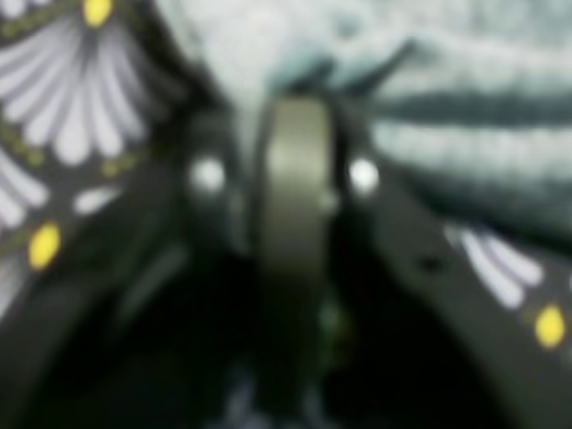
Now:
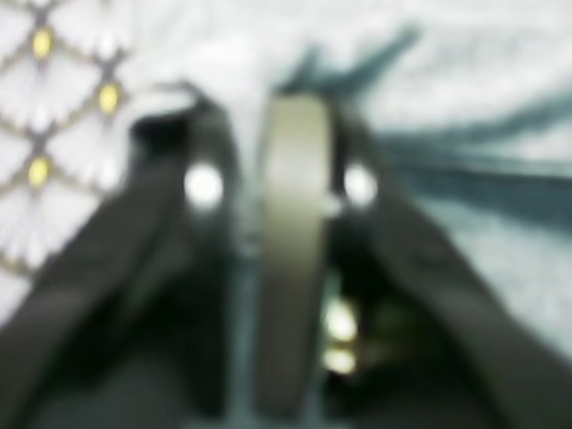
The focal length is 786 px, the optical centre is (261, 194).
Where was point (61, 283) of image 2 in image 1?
on the gripper
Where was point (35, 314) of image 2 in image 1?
on the gripper
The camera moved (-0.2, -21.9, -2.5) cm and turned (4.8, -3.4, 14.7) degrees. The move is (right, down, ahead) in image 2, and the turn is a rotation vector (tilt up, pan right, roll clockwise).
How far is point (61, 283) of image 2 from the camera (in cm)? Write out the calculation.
Match in image 1: it moves with the camera, so can't triangulate
Estimated depth ≈ 8.3 cm
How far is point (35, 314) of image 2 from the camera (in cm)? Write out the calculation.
Match in image 1: it moves with the camera, so can't triangulate
Estimated depth ≈ 7.8 cm
